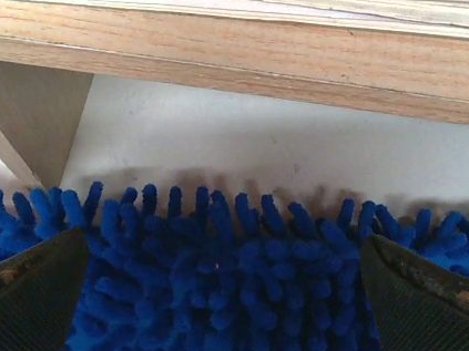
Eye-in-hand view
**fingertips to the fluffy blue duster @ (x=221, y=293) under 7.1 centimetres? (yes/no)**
Yes.

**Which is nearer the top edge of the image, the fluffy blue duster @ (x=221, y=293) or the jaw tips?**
The jaw tips.

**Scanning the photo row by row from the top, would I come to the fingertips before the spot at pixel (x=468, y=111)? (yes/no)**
No.

